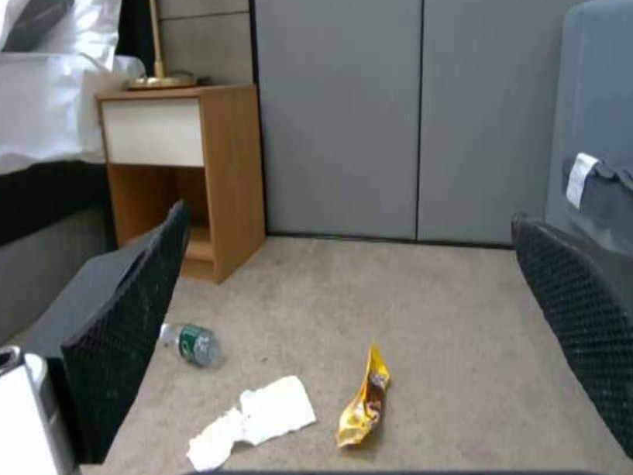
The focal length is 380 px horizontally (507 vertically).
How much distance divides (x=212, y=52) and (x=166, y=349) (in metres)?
0.78

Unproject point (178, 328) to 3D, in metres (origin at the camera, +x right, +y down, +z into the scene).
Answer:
(-0.309, 0.154, 0.862)

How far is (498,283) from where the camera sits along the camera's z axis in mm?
1057

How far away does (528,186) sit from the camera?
118.6cm

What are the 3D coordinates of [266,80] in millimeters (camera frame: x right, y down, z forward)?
(-169, -396, 1284)

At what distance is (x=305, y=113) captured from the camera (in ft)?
4.21

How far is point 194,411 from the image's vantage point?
2.324 ft

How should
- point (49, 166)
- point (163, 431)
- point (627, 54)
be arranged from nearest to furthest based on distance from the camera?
1. point (163, 431)
2. point (627, 54)
3. point (49, 166)

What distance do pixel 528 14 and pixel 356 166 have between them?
23.87 inches

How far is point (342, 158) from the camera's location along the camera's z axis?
1.30 meters

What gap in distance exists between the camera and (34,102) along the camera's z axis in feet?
3.06

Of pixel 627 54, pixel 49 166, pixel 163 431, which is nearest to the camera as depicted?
pixel 163 431

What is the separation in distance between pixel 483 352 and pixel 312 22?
88.8cm

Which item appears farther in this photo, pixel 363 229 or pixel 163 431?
pixel 363 229

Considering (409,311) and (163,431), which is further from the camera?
(409,311)

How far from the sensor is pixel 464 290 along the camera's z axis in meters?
1.04

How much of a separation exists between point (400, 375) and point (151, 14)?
116.7 centimetres

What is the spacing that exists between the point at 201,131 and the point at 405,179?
66.2cm

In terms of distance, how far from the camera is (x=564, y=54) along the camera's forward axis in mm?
1024

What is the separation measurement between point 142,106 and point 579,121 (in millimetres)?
1162

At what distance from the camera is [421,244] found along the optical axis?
1.31 meters

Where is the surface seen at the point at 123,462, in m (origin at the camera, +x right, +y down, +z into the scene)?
(-0.314, 0.275, 0.624)
